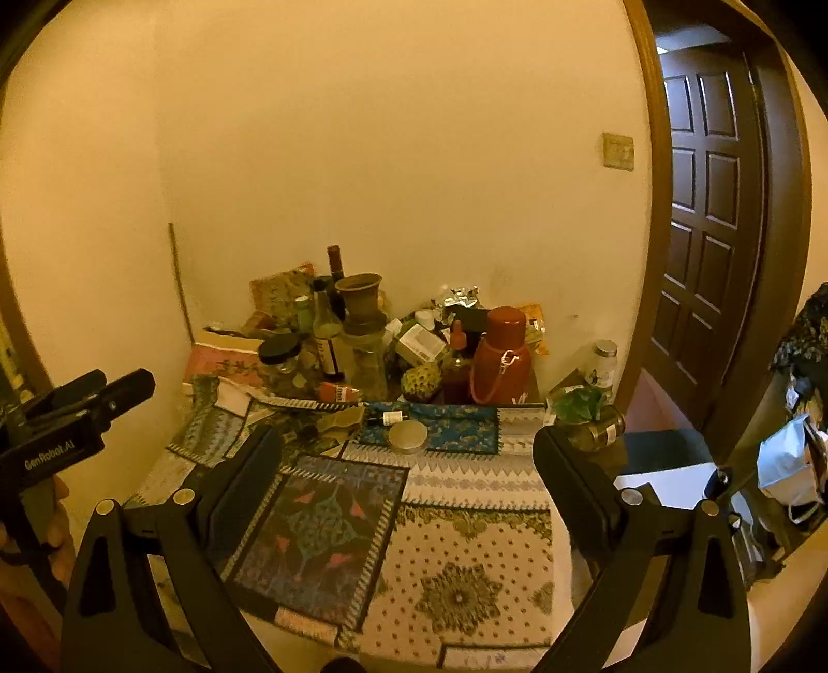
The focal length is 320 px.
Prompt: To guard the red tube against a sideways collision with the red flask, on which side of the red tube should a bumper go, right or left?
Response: right

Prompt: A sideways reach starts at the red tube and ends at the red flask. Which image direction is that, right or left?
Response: right

